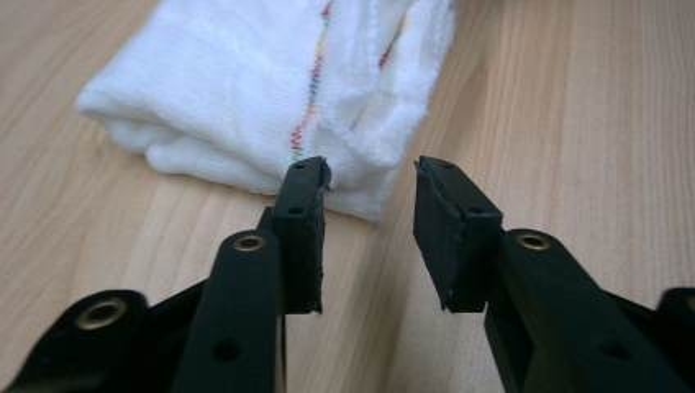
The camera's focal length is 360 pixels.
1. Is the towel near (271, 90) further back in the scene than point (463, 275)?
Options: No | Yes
Yes
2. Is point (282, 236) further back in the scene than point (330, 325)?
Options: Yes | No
No
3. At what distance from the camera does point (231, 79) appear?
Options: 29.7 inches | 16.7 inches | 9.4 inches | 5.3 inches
5.3 inches
